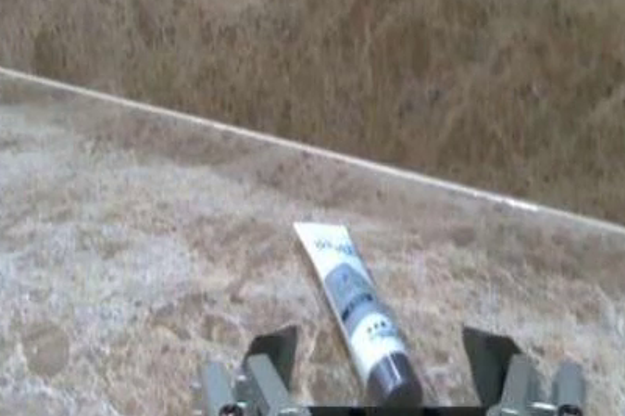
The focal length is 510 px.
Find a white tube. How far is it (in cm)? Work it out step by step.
Location: (347, 285)
Endpoints: (339, 321), (383, 302)
Apparent span = √((383 − 339)² + (321 − 302)²) = 48 px
Physical span ≈ 2.2 cm
Depth = focal length × physical span / apparent span = 510 × 2.2 / 48 = 23.4 cm
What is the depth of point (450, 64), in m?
0.310
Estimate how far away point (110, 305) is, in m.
0.269
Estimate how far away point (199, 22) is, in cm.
37.4
